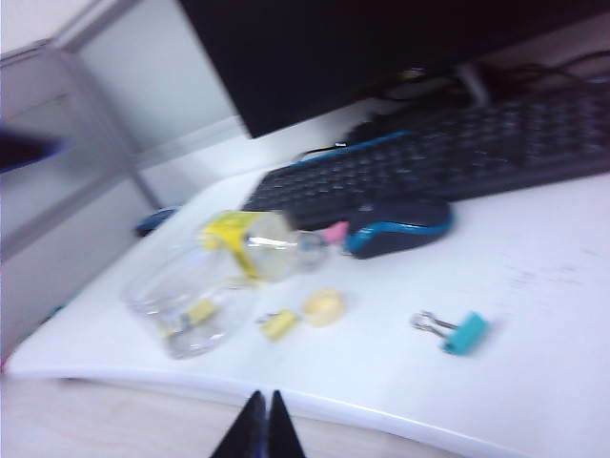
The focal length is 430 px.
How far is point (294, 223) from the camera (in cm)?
48.3
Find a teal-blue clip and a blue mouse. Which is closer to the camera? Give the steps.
Teal-blue clip: pixel (464, 336), depth ~ 24.4 cm
Blue mouse: pixel (386, 226), depth ~ 35.3 cm
Compare the depths: 24.4 < 35.3
Closer: teal-blue clip
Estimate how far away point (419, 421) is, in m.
0.225
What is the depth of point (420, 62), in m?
0.470
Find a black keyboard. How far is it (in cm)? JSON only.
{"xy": [538, 138], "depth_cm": 36.6}
